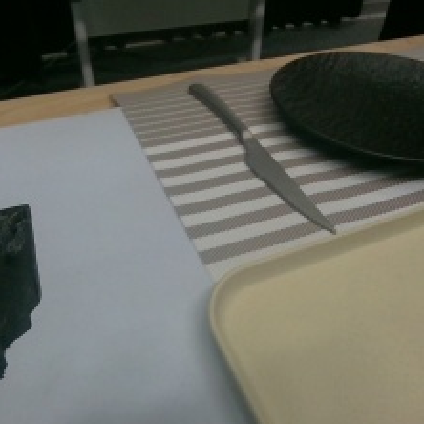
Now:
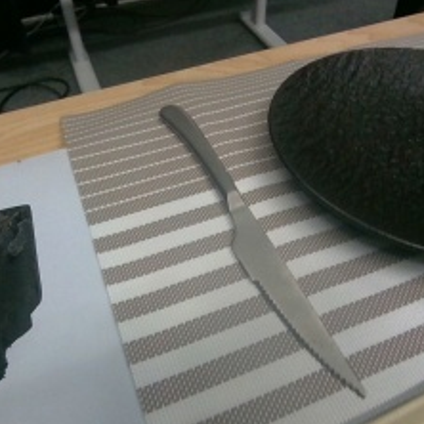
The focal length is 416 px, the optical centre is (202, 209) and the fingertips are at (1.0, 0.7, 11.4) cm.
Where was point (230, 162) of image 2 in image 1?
[242, 117]
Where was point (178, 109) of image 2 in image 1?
[203, 86]
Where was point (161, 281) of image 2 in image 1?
[197, 177]
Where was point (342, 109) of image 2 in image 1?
[323, 87]
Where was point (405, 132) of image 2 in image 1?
[368, 103]
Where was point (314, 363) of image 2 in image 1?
[303, 218]
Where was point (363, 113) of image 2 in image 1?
[338, 91]
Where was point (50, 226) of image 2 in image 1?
[111, 148]
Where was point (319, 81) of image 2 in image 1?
[307, 69]
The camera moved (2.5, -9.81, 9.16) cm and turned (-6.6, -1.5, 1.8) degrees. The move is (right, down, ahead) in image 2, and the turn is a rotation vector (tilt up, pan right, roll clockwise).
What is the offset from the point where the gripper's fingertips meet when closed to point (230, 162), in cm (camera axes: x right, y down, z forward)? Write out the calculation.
Same point in image 1: (242, 117)
Lens distortion: small
Without the rotation = (242, 117) rotated by (6.6, 1.5, -1.8) degrees = (251, 63)
Parallax in y = 63 - 162 = -99 px
Pixels from centre = 63 - 209 = -146 px
Depth = (focal length · move down - pixels from centre · move ahead) / parallax = (416 · (-9.81) - (-146) · 9.16) / (-99) = (-4080.96 - (-1337.36)) / (-99) = -2743.6 / (-99) = 27.7 cm
Right of the camera = (x - centre x) · depth / focal length = (230 - 202) · 27.7 / 416 = 1.9 cm
Down from the camera = (y - centre y) · depth / focal length = (162 - 209) · 27.7 / 416 = -3.1 cm
From the fingertips = (right, down, depth) - fingertips = (1.9, -3.1, 27.7) - (1.0, 0.7, 11.4) = (0.9, -3.8, 16.3) cm
Between the fingers? no
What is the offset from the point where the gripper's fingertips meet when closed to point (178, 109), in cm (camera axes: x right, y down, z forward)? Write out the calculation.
Same point in image 1: (203, 86)
Lens distortion: small
Without the rotation = (203, 86) rotated by (6.6, 1.5, -1.8) degrees = (209, 32)
Parallax in y = 32 - 109 = -77 px
Pixels from centre = 32 - 209 = -177 px
Depth = (focal length · move down - pixels from centre · move ahead) / parallax = (416 · (-9.81) - (-177) · 9.16) / (-77) = (-4080.96 - (-1621.32)) / (-77) = -2459.64 / (-77) = 31.9 cm
Right of the camera = (x - centre x) · depth / focal length = (178 - 202) · 31.9 / 416 = -1.8 cm
Down from the camera = (y - centre y) · depth / focal length = (109 - 209) · 31.9 / 416 = -7.7 cm
From the fingertips = (right, down, depth) - fingertips = (-1.8, -7.7, 31.9) - (1.0, 0.7, 11.4) = (-2.8, -8.4, 20.5) cm
Between the fingers? no
